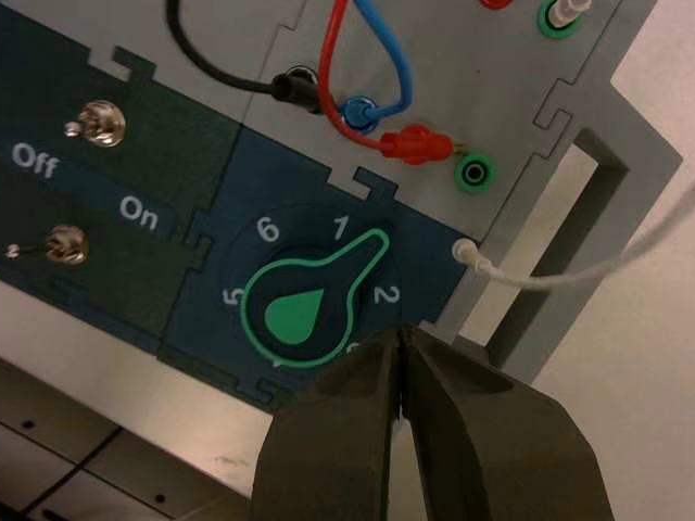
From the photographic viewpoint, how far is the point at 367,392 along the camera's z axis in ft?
0.294

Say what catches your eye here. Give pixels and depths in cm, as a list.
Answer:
- knob (304, 315): 16.6 cm

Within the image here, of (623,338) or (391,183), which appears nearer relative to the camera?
(391,183)

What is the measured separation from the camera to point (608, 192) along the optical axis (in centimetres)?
16.1

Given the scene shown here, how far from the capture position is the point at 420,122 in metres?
0.161

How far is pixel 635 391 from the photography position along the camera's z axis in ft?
0.878

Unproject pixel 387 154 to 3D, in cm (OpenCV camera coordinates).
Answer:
(1.4, -3.7, 16.0)

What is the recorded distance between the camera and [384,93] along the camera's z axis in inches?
6.32

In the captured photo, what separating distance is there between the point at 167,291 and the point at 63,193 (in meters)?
0.056

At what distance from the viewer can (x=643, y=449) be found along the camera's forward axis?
0.909 ft

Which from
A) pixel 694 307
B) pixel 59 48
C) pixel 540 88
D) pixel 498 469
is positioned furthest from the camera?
pixel 694 307

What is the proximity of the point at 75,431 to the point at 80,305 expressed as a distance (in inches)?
12.65

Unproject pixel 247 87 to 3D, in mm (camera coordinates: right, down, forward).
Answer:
(-35, -62, 166)

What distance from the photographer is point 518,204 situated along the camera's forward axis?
0.164 metres

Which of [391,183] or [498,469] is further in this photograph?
[391,183]

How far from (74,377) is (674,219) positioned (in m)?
0.385

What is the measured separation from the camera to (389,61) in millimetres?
158

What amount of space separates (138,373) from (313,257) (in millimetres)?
210
